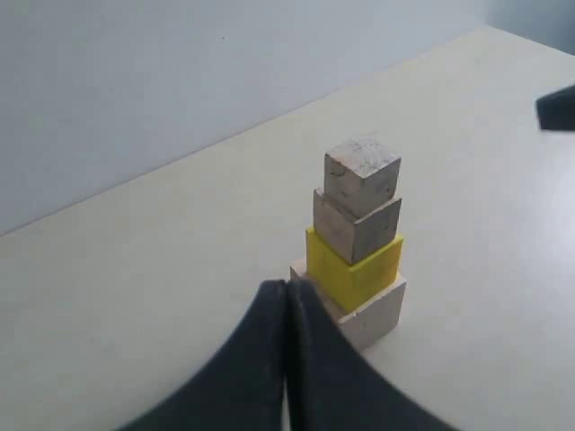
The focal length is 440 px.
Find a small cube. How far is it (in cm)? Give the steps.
Position in the image: (362, 170)
Edge pixels: (329, 150), (391, 197)
Size in the image = √((391 − 329)² + (197 − 150)²) = 78 px
Actual size ≈ 5.8 cm
Depth = focal length × actual size / size in the image = 440 × 5.8 / 78 = 32.7 cm
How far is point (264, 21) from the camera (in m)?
0.649
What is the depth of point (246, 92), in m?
0.703
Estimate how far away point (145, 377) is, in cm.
44.3
